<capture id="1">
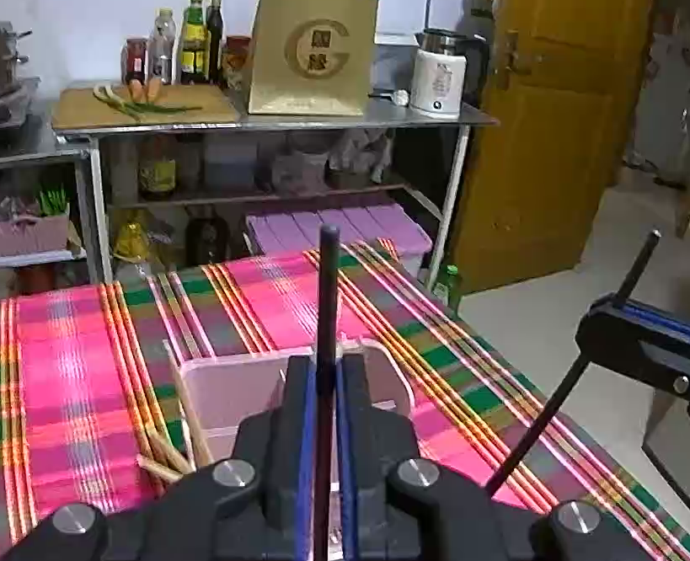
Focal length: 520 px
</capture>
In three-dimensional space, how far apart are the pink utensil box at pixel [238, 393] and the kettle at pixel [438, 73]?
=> 1.17 meters
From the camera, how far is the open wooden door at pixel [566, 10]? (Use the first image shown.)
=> 1.43 meters
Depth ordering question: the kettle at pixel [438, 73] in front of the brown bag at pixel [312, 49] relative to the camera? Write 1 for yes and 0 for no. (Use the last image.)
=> 0
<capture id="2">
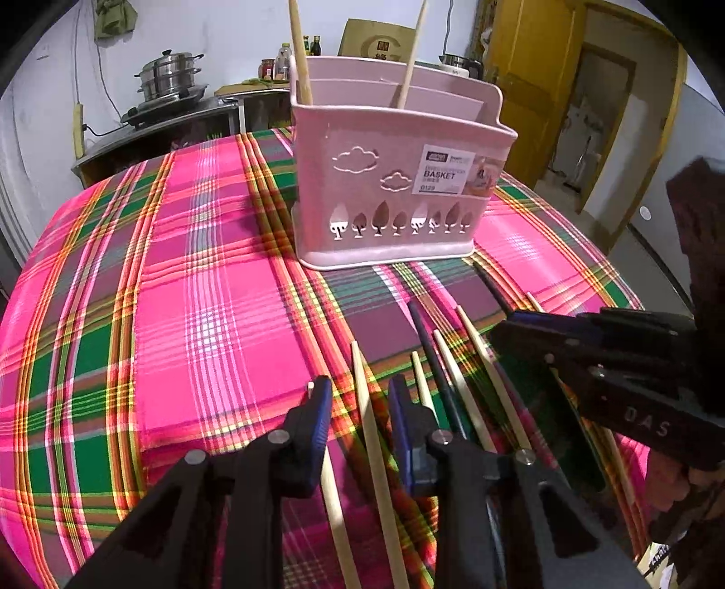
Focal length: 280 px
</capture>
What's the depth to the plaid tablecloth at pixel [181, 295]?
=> 0.16 meters
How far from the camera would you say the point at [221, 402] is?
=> 0.13 meters
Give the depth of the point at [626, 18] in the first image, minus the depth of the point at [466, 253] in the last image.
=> 1.36 meters
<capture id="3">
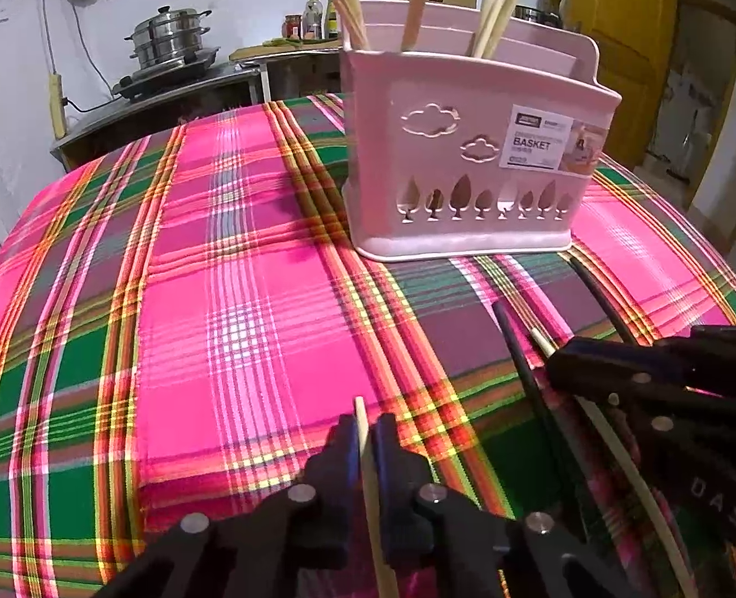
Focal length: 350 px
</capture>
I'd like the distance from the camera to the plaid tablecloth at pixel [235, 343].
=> 0.15 meters
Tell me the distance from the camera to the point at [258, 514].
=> 0.07 meters
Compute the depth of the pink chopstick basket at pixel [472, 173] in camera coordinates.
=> 0.16 meters
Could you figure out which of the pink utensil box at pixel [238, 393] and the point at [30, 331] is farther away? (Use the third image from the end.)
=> The point at [30, 331]
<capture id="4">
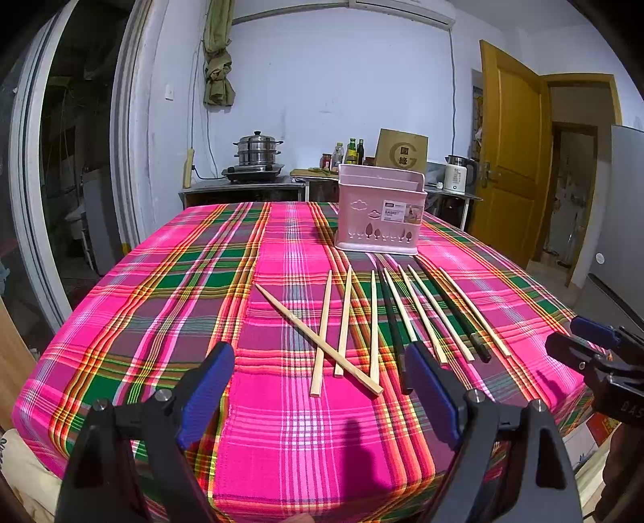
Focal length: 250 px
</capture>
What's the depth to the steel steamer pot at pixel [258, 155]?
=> 1.31 meters
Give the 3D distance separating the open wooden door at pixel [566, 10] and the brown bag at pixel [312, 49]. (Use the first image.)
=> 0.94 meters
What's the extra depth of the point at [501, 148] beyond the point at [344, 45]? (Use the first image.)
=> 0.47 meters
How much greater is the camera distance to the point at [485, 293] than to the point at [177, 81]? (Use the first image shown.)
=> 0.58 meters
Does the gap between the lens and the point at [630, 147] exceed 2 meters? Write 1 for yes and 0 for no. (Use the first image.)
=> 1
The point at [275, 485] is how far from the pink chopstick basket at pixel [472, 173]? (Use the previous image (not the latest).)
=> 0.16 meters
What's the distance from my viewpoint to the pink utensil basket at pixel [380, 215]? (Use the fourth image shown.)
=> 0.38 meters
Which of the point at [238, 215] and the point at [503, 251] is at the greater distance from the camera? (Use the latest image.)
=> The point at [503, 251]
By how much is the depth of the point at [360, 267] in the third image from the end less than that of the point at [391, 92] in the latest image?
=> 1.18 meters
